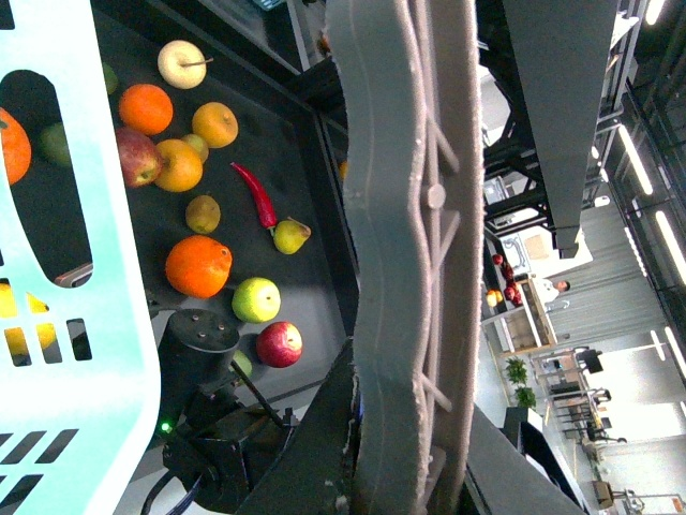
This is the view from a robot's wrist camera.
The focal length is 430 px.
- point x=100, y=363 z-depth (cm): 22
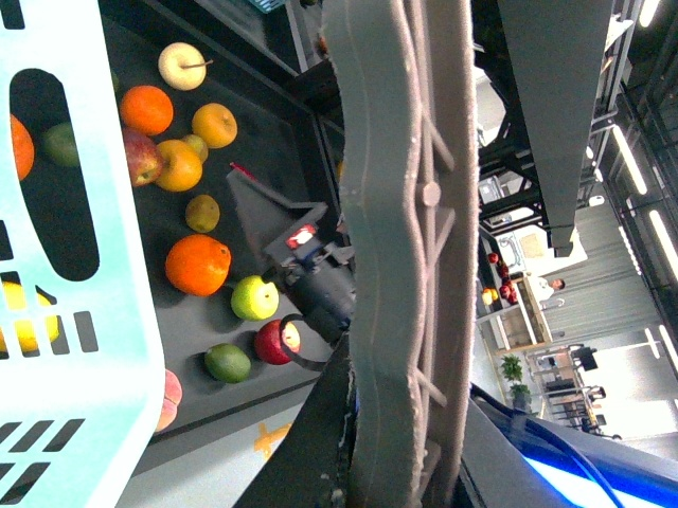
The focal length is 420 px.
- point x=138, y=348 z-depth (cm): 23
